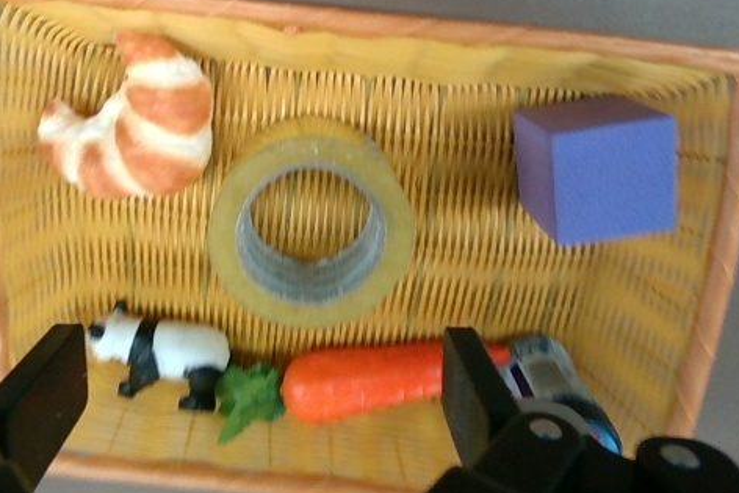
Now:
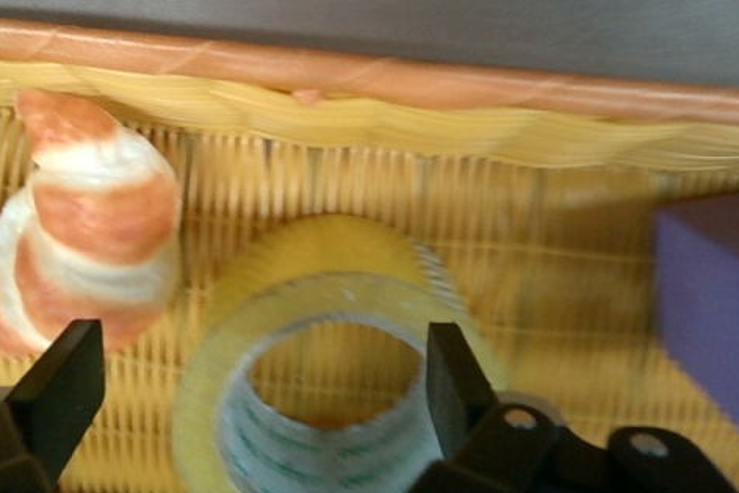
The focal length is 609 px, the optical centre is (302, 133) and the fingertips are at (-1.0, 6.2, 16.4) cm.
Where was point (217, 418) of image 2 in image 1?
[235, 230]
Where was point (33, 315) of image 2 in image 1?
[127, 165]
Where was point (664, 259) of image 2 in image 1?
[517, 142]
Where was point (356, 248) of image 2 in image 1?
[321, 129]
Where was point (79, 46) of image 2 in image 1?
[163, 1]
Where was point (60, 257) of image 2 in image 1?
[144, 128]
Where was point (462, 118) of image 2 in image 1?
[381, 45]
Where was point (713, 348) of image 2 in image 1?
[535, 188]
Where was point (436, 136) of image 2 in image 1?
[370, 61]
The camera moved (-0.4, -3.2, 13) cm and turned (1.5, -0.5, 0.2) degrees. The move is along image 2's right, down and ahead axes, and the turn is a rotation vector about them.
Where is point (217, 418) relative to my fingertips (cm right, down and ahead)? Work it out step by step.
Same point in image 1: (235, 230)
Lens distortion: small
Without the rotation = (235, 230) rotated by (-1.5, 0.5, -0.2) degrees = (240, 247)
Disparity in y = 247 - 418 = -171 px
Pixels from centre = 247 - 133 = 114 px
Depth = (focal length × move down - pixels from centre × move ahead) / disparity = (609 × (-3.2) - 114 × 13) / (-171) = (-1948.8 - 1482) / (-171) = -3430.8 / (-171) = 20.1 cm
Right of the camera = (x - centre x) × depth / focal length = (217 - 302) × 20.1 / 609 = -2.8 cm
Down from the camera = (y - centre y) × depth / focal length = (418 - 133) × 20.1 / 609 = 9.4 cm
Offset = (right, down, depth) - fingertips = (-2.8, 9.4, 20.1) - (-1.0, 6.2, 16.4) = (-1.8, 3.2, 3.7) cm
Between the fingers? no
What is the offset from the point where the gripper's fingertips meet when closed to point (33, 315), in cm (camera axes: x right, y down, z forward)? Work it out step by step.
Same point in image 1: (127, 165)
Lens distortion: small
Without the rotation = (127, 165) rotated by (-1.5, 0.5, -0.2) degrees = (133, 182)
Disparity in y = 182 - 315 = -133 px
Pixels from centre = 182 - 133 = 49 px
Depth = (focal length × move down - pixels from centre × move ahead) / disparity = (609 × (-3.2) - 49 × 13) / (-133) = (-1948.8 - 637) / (-133) = -2585.8 / (-133) = 19.4 cm
Right of the camera = (x - centre x) × depth / focal length = (33 - 302) × 19.4 / 609 = -8.6 cm
Down from the camera = (y - centre y) × depth / focal length = (315 - 133) × 19.4 / 609 = 5.8 cm
Offset = (right, down, depth) - fingertips = (-8.6, 5.8, 19.4) - (-1.0, 6.2, 16.4) = (-7.6, -0.4, 3.0) cm
Between the fingers? no
